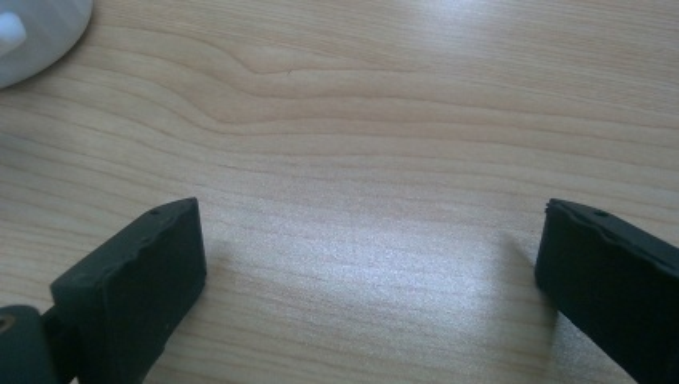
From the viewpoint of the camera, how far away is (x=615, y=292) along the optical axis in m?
0.07

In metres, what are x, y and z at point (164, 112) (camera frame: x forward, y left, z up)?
(0.126, 0.063, 0.029)

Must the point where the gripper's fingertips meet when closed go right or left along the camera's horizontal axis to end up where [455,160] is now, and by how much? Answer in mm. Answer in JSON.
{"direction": "right", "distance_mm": 31}

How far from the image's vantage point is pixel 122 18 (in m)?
0.15

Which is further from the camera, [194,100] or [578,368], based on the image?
[194,100]

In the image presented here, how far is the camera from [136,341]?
0.06 m

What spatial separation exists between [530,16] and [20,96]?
0.21 metres

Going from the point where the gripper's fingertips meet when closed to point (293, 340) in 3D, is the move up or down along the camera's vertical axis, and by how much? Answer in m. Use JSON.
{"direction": "down", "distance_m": 0.034}

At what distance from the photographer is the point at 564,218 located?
0.251 feet

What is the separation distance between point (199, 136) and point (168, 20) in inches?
2.50

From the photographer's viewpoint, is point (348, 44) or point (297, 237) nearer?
point (297, 237)

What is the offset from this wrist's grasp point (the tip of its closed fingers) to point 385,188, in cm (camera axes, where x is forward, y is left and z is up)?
(0.2, -0.6, 0.8)

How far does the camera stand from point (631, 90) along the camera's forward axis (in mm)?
133

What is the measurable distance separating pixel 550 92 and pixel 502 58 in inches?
0.90

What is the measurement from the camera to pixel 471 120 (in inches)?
4.97

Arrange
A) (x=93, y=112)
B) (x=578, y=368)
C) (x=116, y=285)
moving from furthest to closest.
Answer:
(x=93, y=112), (x=578, y=368), (x=116, y=285)

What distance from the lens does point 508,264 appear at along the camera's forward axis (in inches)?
4.11

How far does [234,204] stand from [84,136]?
6.2 centimetres

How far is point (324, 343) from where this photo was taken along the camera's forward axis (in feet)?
0.31

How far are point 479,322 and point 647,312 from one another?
0.04 m

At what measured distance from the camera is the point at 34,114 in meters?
0.12

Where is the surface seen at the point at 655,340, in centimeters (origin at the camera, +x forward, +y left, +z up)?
(6.0, -5.5, -2.6)

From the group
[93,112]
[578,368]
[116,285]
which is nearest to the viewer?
[116,285]

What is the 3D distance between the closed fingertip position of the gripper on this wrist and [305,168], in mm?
25

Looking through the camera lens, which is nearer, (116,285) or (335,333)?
(116,285)

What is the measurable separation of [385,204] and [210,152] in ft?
0.20

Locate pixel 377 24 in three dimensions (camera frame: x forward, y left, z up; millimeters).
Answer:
(146, -16, 70)
